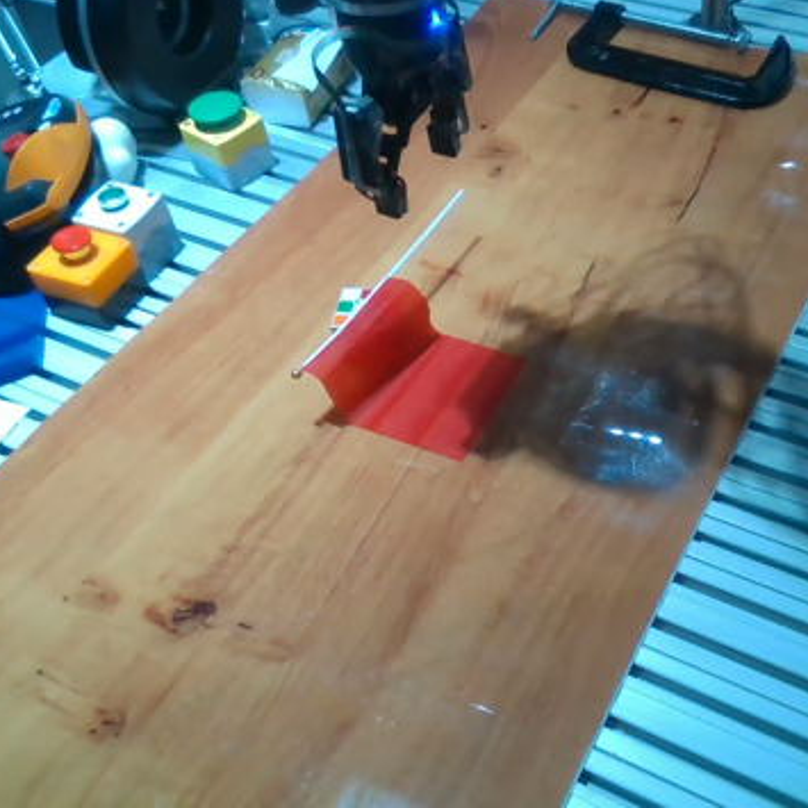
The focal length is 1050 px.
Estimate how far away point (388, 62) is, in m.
0.722
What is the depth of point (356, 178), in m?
0.762
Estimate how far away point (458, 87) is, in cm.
83.6
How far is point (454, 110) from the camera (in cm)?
83.0
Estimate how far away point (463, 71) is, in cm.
82.4
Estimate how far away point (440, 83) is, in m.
0.786
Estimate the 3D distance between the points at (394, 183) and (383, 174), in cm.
1.6
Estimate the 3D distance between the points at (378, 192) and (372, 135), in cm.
6.1
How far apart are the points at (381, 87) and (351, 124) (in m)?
0.034
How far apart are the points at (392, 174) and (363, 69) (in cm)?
7.9
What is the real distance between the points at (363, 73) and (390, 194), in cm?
9.4
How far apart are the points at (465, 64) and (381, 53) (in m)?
0.120
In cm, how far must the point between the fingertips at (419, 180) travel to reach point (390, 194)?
5.4
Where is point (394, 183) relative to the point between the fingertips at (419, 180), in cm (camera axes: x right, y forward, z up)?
-1.2, -5.5, -1.3
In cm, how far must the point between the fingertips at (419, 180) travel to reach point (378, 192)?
6.0
